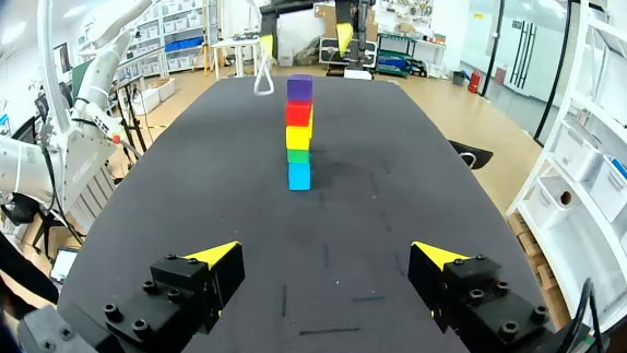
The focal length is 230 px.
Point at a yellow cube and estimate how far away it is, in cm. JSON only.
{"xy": [297, 134], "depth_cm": 30.2}
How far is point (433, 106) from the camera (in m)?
2.97
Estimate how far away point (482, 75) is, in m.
3.96
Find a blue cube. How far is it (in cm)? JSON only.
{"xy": [299, 172], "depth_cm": 32.3}
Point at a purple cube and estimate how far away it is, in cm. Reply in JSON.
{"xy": [299, 85], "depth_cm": 28.2}
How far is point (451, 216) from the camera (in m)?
0.31
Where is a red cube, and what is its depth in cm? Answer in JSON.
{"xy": [299, 107], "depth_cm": 28.9}
